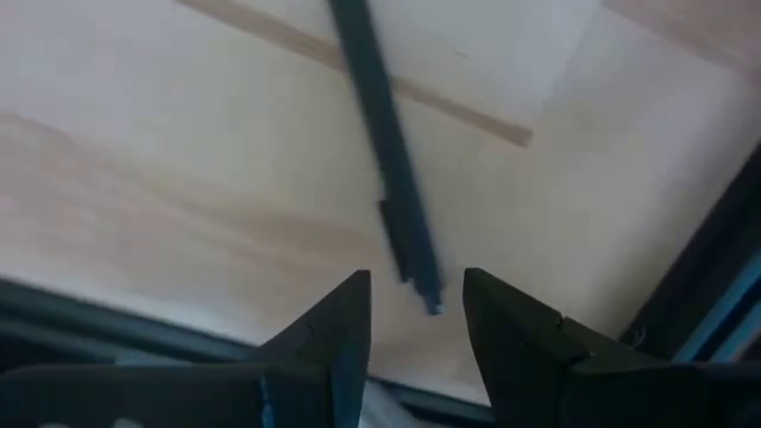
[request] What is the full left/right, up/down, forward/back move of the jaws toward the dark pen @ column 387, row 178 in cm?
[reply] 0.9 centimeters left, 2.4 centimeters up, 2.0 centimeters forward
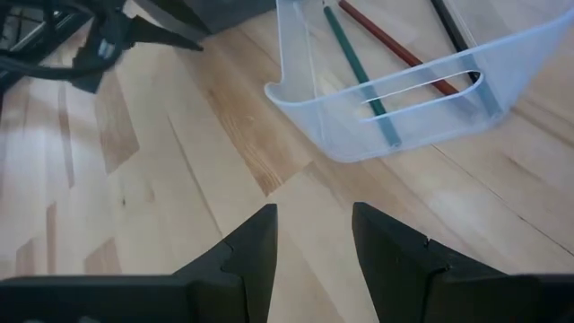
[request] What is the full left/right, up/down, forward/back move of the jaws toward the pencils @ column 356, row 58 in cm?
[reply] 4.6 centimeters right, 5.2 centimeters up, 16.2 centimeters forward
